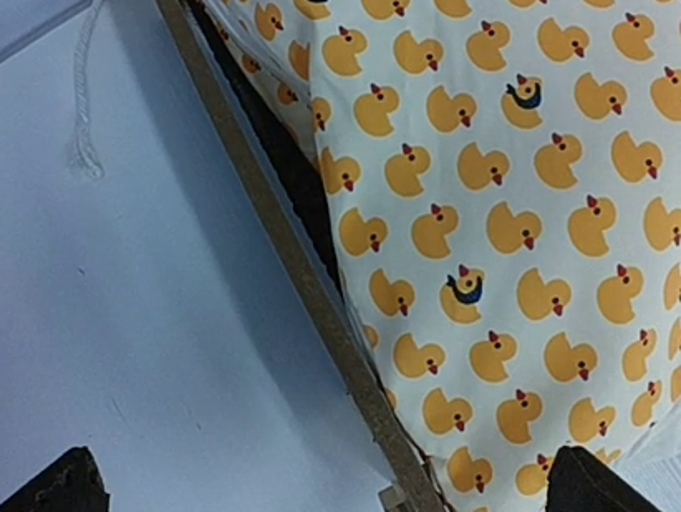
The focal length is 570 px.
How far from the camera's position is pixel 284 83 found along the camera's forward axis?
0.202 meters

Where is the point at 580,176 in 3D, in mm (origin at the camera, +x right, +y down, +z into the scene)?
(71, -22, 156)

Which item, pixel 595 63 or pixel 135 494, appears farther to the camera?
pixel 135 494

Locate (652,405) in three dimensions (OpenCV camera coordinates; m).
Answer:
(0.103, 0.052, 0.164)

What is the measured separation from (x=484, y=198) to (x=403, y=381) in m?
0.063

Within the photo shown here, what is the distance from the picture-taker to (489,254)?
0.164 m

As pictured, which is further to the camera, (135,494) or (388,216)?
(135,494)

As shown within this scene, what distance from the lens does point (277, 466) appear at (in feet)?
0.927

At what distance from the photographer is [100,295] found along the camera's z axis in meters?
0.301

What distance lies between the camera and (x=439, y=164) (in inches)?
6.70

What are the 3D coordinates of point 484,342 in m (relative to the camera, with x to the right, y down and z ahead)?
(0.044, 0.027, 0.167)

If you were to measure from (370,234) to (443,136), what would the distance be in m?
0.038

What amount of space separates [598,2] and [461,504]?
16.8 centimetres

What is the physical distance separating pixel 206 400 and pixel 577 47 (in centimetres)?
24.2

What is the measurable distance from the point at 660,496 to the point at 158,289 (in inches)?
12.38

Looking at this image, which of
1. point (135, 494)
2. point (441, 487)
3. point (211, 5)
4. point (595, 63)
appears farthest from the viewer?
point (135, 494)

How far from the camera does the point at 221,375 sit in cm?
29.3

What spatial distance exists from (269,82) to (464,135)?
0.085 metres

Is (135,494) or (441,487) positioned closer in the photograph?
(441,487)

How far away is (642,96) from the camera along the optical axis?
0.151 meters

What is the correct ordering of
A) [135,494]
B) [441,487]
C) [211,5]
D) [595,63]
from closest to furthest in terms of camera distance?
[595,63]
[441,487]
[211,5]
[135,494]

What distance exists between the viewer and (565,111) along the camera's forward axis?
158mm

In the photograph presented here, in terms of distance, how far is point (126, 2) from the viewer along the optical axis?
0.347 meters
